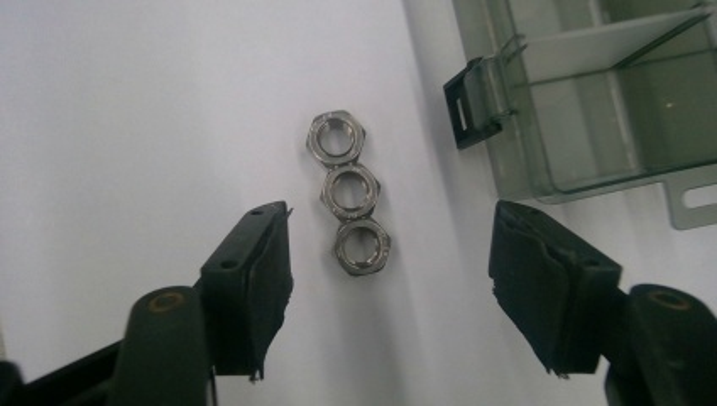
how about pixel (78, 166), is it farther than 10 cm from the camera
Yep.
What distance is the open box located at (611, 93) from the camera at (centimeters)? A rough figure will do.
16
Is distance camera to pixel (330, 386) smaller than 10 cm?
Nope.
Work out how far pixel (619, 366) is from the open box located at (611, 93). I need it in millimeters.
136
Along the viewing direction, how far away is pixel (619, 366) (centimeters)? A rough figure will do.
6
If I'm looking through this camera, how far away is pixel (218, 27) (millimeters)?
153
